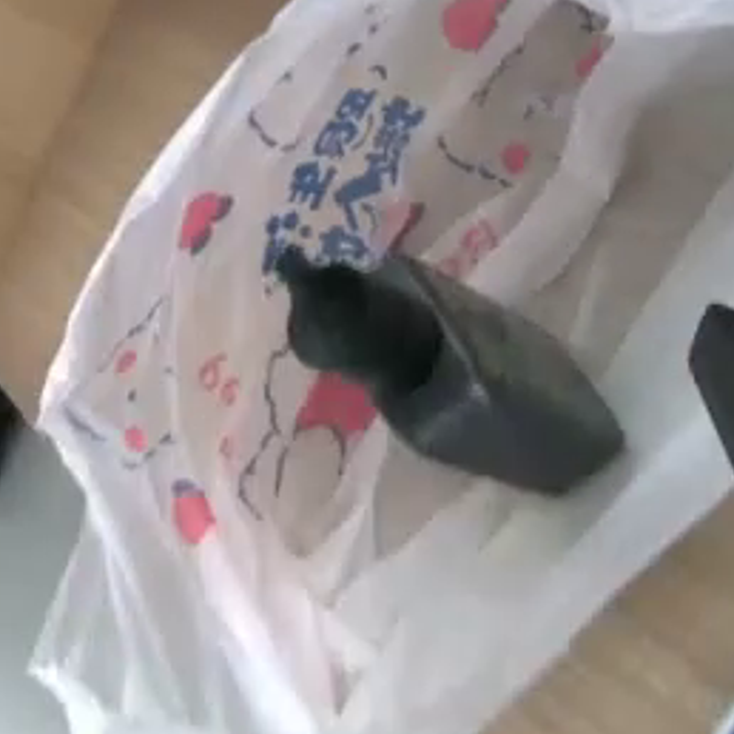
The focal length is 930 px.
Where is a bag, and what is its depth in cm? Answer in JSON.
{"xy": [658, 98], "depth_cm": 33.6}
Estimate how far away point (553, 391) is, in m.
0.297
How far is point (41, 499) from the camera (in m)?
1.706
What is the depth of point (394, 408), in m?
0.281
